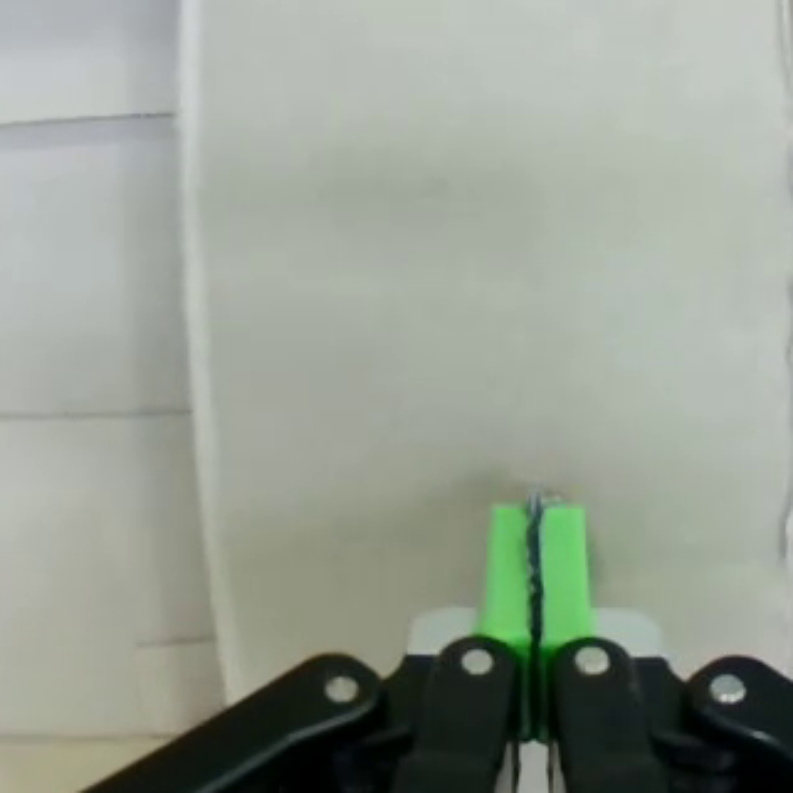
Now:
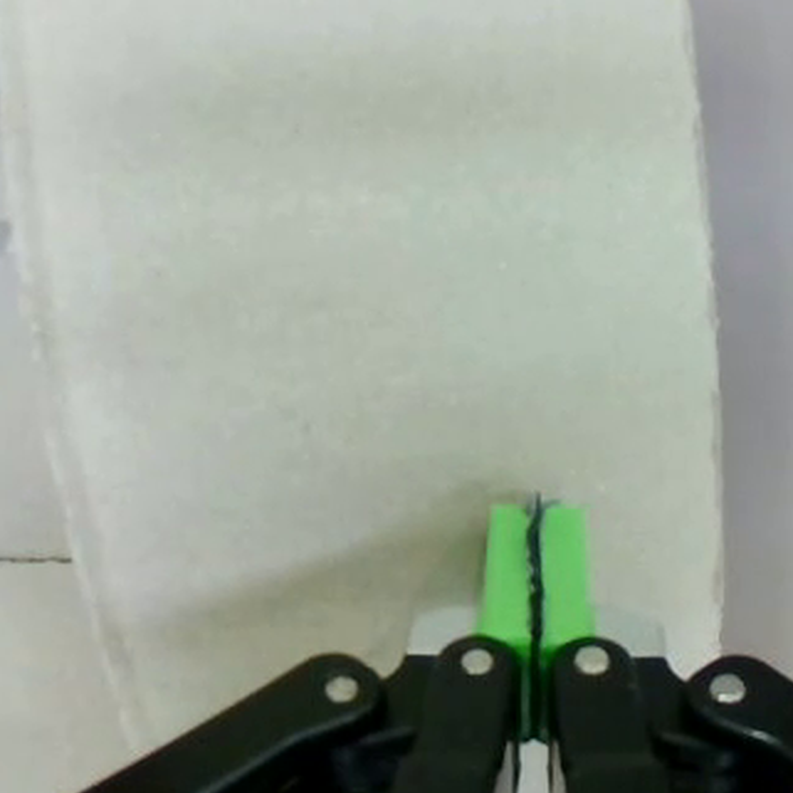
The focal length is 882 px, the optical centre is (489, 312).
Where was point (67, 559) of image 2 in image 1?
[71, 418]
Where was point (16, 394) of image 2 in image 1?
[44, 270]
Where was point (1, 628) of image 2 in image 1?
out of view
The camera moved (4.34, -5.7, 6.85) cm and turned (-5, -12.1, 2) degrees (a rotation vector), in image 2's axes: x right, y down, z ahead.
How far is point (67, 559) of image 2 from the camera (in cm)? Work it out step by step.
Same point in image 1: (71, 418)
Lens distortion: too large to triangulate
Depth ≈ 22.9 cm
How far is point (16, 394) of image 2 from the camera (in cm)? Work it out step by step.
Same point in image 1: (44, 270)
Lens distortion: too large to triangulate
Depth ≈ 22.2 cm
